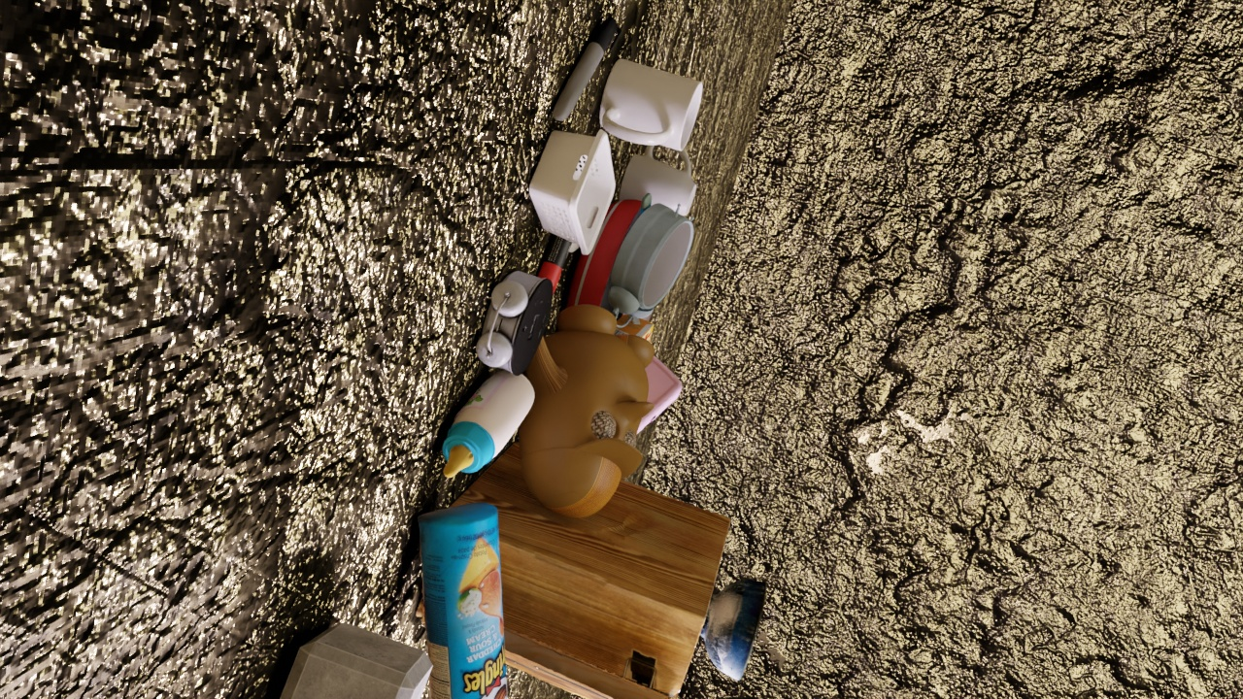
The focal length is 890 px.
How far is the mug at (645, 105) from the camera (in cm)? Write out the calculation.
Endpoints: (602, 93), (695, 120)
Physical size ≈ 10.1 cm
Size in pixels = √((695 - 602)² + (120 - 93)²) = 97 px
Distance from the camera = focal length · physical size / size in pixels = 890 · 10.1 / 97 = 92.7 cm
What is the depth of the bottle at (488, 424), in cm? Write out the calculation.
Endpoints: (525, 376), (443, 473)
Physical size ≈ 11.5 cm
Size in pixels = √((525 - 443)² + (473 - 376)²) = 127 px
Distance from the camera = focal length · physical size / size in pixels = 890 · 11.5 / 127 = 80.6 cm
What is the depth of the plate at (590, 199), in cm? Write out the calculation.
Endpoints: (609, 139), (574, 242)
Physical size ≈ 12.3 cm
Size in pixels = √((609 - 574)² + (242 - 139)²) = 109 px
Distance from the camera = focal length · physical size / size in pixels = 890 · 12.3 / 109 = 100.4 cm
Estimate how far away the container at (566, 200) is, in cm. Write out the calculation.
Endpoints: (583, 134), (583, 254)
Physical size ≈ 11.2 cm
Size in pixels = 254 - 134 = 120 px
Distance from the camera = focal length · physical size / size in pixels = 890 · 11.2 / 120 = 83.1 cm
